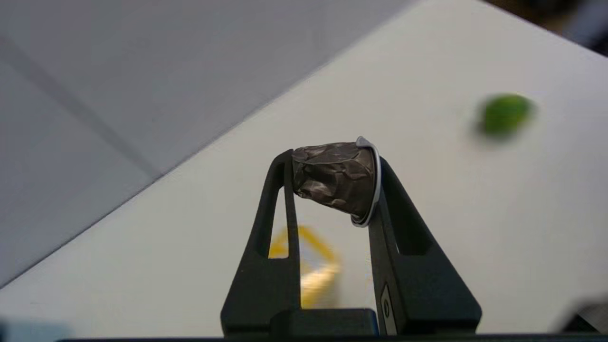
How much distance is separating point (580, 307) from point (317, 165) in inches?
19.02

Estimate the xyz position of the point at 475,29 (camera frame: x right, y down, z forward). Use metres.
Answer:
(0.365, -0.319, 0.663)

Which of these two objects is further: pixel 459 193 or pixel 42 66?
pixel 459 193

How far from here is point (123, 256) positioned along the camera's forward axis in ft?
1.71

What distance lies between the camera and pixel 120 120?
1.506 ft

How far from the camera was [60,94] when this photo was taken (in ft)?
1.27

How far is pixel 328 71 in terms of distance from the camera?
665mm

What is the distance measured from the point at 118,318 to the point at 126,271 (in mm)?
71

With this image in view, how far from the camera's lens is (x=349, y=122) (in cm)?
59.2

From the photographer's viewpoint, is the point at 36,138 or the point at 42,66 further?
the point at 36,138

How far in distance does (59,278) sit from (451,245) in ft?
2.11

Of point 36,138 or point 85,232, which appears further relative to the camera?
point 85,232

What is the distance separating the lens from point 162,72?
452 mm

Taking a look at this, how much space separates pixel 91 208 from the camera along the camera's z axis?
0.53 m

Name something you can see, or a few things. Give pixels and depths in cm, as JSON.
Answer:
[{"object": "coffee capsule", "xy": [337, 179], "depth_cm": 10.2}]

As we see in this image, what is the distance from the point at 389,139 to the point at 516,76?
0.28 meters

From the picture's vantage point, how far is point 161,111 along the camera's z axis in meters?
0.49

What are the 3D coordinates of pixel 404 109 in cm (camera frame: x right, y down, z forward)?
(18.4, -12.6, 58.7)
